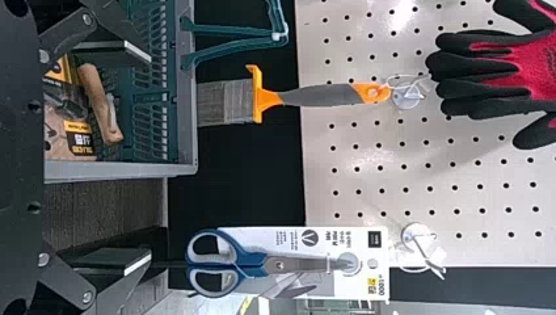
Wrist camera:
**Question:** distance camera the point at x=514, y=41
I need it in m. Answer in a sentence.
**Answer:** The point at x=514, y=41 appears at a camera distance of 0.262 m.

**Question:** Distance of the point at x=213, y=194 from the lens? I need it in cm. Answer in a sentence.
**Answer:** The point at x=213, y=194 sits 51.7 cm from the camera.

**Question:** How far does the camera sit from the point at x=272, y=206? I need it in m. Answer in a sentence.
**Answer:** The point at x=272, y=206 has a depth from the camera of 0.494 m.

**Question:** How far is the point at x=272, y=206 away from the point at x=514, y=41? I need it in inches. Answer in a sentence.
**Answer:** Taking depth into account, the point at x=272, y=206 and the point at x=514, y=41 are 15.0 in apart.

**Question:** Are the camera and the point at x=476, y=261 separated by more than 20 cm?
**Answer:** Yep

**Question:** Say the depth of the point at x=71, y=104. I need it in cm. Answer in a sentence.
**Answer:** The distance between the lens and the point at x=71, y=104 is 29.7 cm.

